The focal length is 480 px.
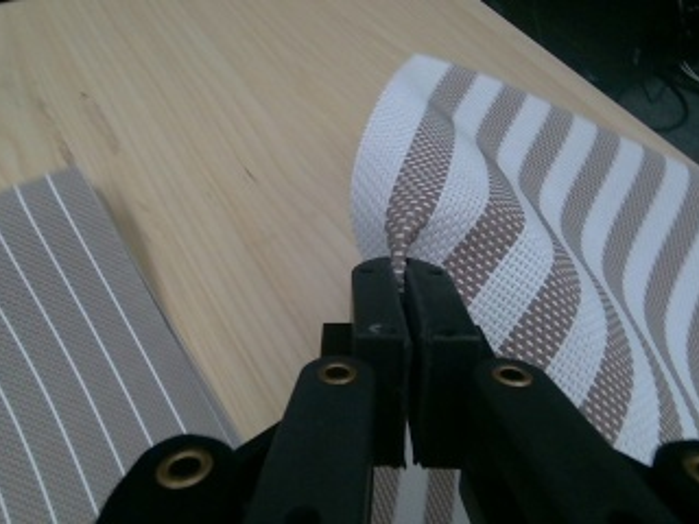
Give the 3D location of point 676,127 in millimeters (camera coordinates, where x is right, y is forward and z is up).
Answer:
(935, 1351, 385)

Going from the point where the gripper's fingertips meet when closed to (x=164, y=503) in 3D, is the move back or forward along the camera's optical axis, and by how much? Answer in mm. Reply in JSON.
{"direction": "back", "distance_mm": 62}

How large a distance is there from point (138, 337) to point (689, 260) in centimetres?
28.7

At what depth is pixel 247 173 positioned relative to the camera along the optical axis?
0.268 m

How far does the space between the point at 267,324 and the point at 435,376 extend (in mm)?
158

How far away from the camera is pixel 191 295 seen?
0.742 feet

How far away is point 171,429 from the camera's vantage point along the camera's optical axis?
192 mm

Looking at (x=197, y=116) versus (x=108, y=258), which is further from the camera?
(x=197, y=116)

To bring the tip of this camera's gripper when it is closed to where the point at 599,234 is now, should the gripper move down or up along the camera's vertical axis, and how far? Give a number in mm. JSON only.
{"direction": "up", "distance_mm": 22}

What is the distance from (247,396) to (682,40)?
1.879 m

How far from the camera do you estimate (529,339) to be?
0.120 m

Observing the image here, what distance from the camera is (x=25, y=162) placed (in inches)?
10.17

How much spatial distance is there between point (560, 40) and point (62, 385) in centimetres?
165.0

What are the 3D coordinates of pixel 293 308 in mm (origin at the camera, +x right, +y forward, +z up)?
(-27, 227, -22)

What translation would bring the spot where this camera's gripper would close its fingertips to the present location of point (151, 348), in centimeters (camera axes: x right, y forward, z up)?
(-9.5, 9.4, -3.1)

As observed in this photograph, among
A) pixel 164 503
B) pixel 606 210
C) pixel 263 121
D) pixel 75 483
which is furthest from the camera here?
pixel 263 121

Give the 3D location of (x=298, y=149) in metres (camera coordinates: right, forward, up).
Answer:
(-0.030, 0.281, 0.067)

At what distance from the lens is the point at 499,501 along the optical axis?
0.064 metres

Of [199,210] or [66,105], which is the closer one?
[199,210]

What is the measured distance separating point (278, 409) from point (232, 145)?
0.157 m

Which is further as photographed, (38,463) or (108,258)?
(108,258)

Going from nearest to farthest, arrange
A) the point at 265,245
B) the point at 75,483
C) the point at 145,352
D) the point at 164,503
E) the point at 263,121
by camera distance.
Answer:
the point at 164,503
the point at 75,483
the point at 145,352
the point at 265,245
the point at 263,121

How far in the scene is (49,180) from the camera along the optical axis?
214 millimetres

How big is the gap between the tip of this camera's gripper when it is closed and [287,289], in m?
0.126

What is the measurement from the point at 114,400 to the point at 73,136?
0.533 feet

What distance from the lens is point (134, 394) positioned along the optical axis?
19.7 centimetres

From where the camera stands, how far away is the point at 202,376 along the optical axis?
206 mm
